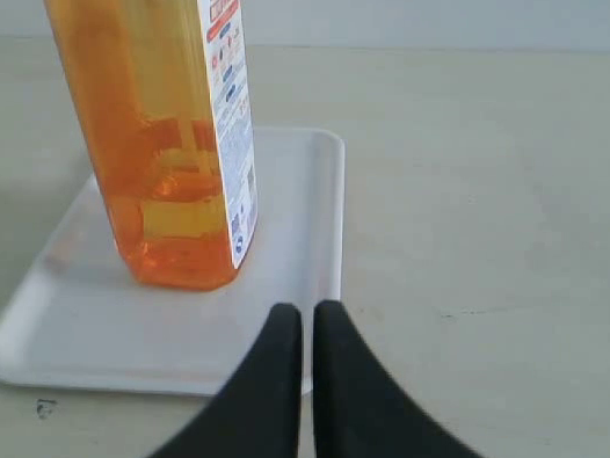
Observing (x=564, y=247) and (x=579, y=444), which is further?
(x=564, y=247)

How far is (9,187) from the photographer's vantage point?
1.494ft

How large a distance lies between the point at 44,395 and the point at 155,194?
121mm

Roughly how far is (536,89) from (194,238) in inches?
15.62

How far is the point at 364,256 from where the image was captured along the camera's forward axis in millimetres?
380

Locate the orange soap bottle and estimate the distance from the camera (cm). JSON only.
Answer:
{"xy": [167, 109], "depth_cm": 26.1}

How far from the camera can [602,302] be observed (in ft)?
1.132

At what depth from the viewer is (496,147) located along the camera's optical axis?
18.72 inches

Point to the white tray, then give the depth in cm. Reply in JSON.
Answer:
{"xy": [79, 328], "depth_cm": 34.4}

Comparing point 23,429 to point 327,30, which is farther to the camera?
point 327,30

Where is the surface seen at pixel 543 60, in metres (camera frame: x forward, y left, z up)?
(0.602, -0.255, 0.180)

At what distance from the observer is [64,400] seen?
1.008 ft

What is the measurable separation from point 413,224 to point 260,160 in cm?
14.4

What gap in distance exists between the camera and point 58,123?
0.528 metres

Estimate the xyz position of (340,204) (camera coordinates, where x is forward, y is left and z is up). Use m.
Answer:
(0.420, -0.026, 0.018)

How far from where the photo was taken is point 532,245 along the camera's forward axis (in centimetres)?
38.4

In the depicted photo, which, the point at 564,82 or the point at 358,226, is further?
the point at 564,82

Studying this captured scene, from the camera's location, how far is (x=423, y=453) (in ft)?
0.229

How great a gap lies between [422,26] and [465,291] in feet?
1.186
